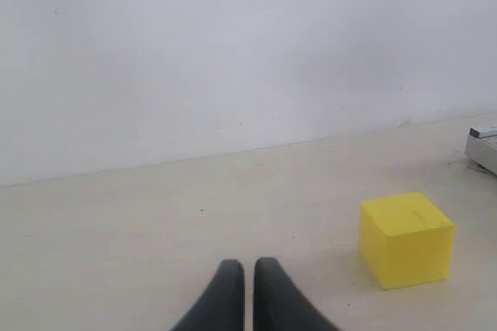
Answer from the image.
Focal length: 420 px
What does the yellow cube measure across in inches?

approx. 3 inches

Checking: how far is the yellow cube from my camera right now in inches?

approx. 14 inches

